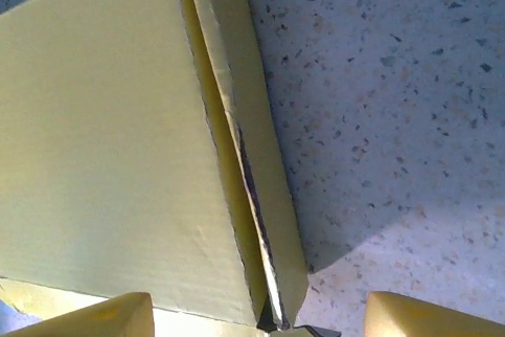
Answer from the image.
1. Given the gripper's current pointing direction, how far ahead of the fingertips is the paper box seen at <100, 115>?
0.083 m
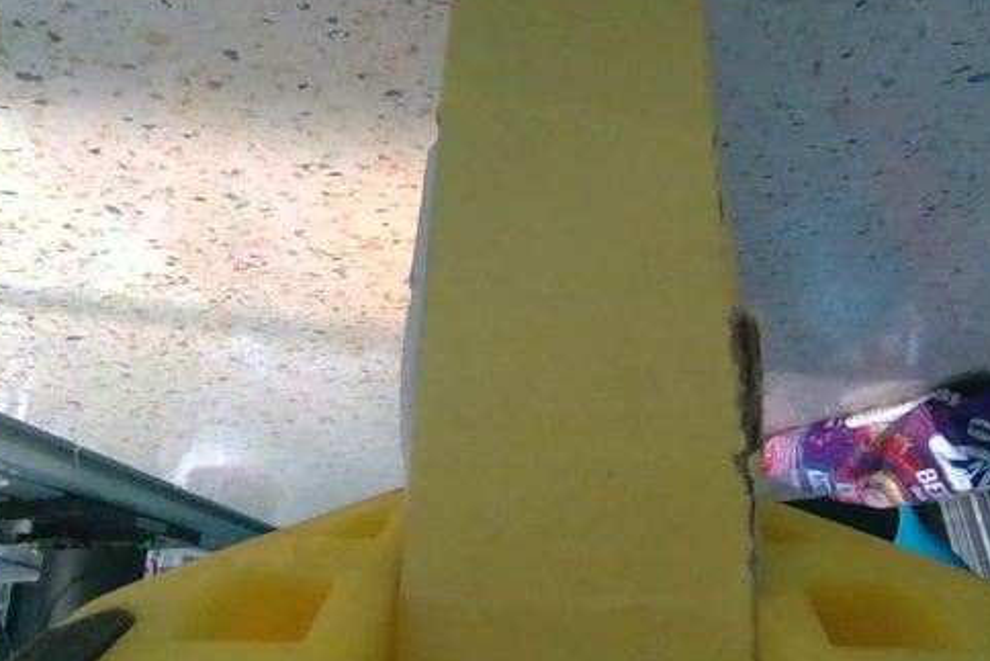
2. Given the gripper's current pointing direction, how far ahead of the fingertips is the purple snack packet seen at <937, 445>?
0.261 m
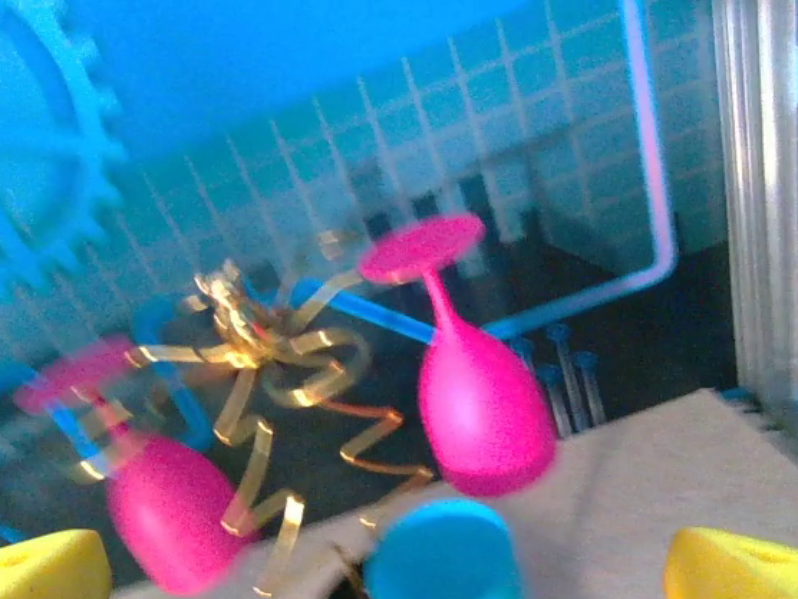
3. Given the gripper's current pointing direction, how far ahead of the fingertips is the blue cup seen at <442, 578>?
0.162 m
